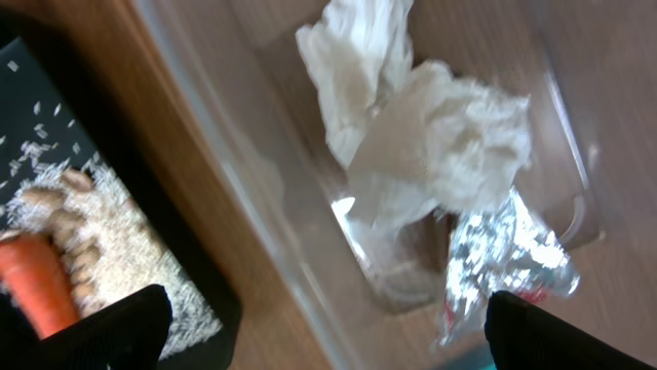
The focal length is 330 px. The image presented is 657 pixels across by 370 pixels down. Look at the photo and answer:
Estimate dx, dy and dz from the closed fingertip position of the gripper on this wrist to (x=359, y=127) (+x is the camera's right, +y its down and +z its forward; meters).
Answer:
(0.019, -0.068, 0.100)

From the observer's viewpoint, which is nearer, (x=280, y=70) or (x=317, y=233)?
(x=280, y=70)

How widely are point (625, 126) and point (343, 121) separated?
18.0 centimetres

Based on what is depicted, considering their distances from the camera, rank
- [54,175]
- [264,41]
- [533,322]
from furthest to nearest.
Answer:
[54,175], [264,41], [533,322]

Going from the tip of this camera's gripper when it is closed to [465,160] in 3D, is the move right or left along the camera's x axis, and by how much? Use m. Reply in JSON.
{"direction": "right", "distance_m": 0.068}

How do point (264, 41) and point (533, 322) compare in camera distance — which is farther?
point (264, 41)

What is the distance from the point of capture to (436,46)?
208 millimetres

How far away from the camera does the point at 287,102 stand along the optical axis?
8.75 inches

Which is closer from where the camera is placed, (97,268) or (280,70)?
(280,70)

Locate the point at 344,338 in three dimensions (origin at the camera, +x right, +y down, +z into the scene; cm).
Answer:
(1.1, 11.9, 25.8)

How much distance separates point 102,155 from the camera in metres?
0.22

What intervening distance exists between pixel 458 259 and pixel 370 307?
8.4 cm

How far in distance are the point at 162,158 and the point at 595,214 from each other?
11.87 inches

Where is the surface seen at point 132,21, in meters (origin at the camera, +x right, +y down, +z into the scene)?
(-0.130, -0.109, 0.218)

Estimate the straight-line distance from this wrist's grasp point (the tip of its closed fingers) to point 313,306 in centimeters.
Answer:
17.0

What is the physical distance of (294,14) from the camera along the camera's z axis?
0.689ft

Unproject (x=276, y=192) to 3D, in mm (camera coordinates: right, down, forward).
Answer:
(-37, 5, 236)

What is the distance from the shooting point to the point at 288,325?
25.9 centimetres

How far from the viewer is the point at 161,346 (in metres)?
0.09

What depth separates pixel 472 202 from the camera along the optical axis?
6.80 inches

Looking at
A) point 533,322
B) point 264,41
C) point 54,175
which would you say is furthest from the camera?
point 54,175

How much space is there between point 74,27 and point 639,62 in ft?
1.19

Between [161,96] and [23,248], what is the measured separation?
0.14 meters

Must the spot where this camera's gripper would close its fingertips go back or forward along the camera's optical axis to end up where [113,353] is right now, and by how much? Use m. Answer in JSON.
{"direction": "back", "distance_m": 0.023}

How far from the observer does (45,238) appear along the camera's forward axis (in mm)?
236

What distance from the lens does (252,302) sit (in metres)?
0.26

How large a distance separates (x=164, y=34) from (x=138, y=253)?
0.15m
